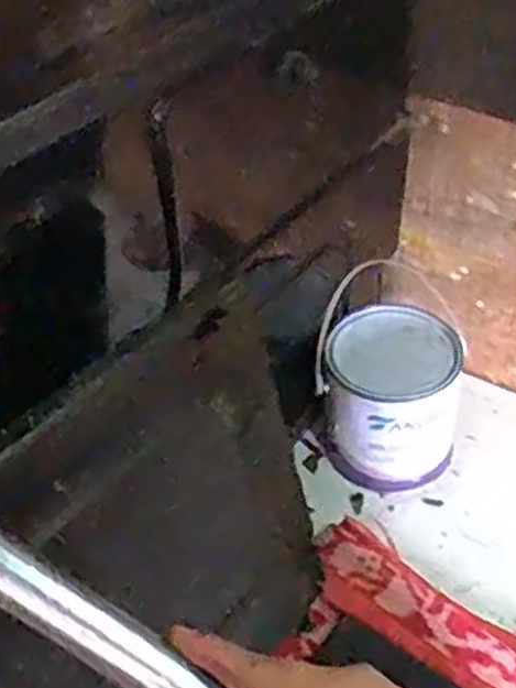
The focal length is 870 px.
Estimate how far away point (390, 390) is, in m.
0.903
